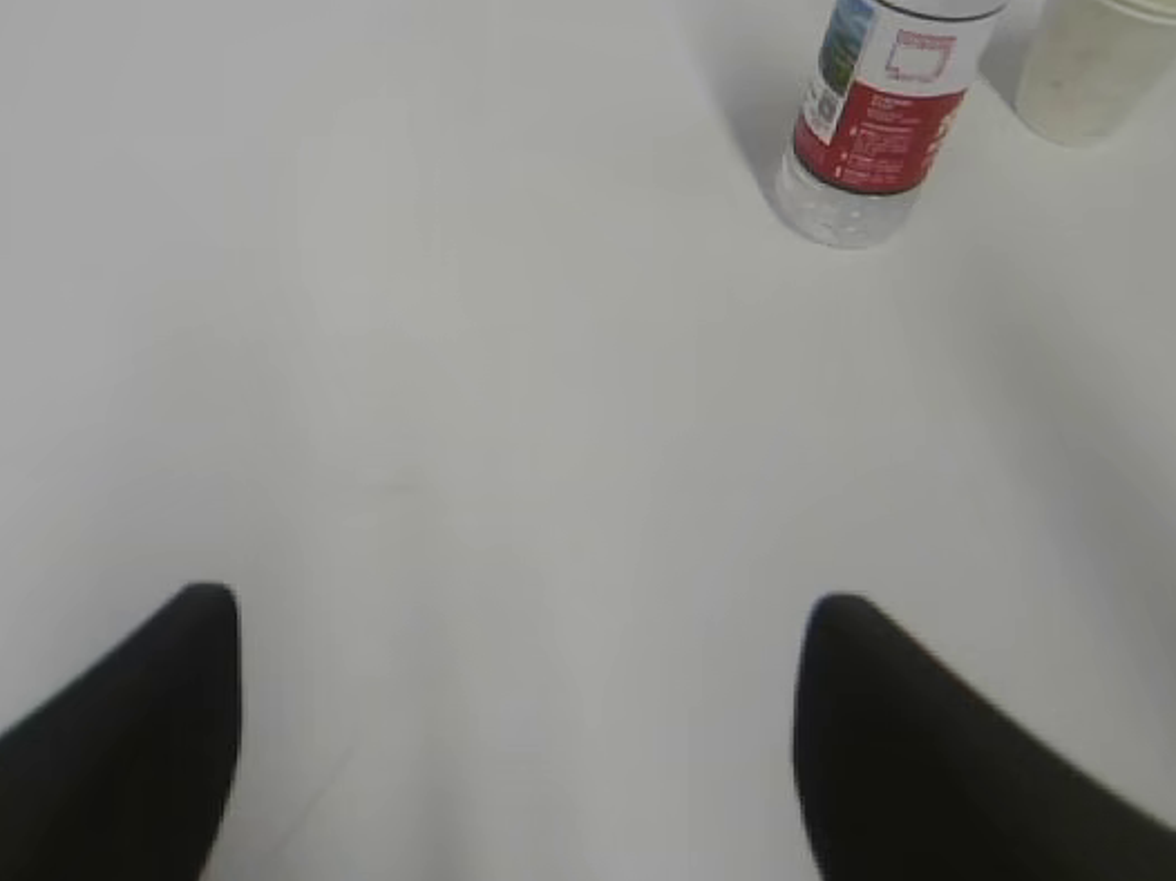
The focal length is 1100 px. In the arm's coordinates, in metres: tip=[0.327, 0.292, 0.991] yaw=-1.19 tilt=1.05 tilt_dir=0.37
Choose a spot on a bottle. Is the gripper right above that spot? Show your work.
Bottle: at (890, 86)
Where the gripper would land: below the image
Offset right in the image ≈ 0.144 m
Offset up in the image ≈ 0.299 m
Image right, in the arm's axes = (cos(yaw), sin(yaw)) = (cos(-1.19), sin(-1.19)) = (0.372, -0.928)
Image up, in the arm's axes = (-sin(yaw), cos(yaw)) = (0.928, 0.372)
Move = offset right * image right + offset up * image up = 0.144 * (0.372, -0.928) + 0.299 * (0.928, 0.372) = (0.331, -0.022) m
Target = tip + move = (0.327, 0.292) + (0.331, -0.022) = (0.658, 0.270) m
Distance to move = sqrt(0.331^2 + (-0.022)^2) = 0.332 m
Lined up (within 0.02 m)? 0.332 >= 0.02, so no
